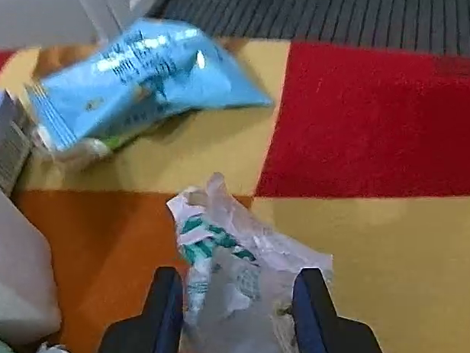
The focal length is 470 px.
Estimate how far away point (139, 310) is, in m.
0.200
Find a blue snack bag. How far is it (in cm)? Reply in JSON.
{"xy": [147, 79], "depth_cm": 22.1}
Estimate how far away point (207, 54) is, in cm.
24.1
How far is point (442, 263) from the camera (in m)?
0.172
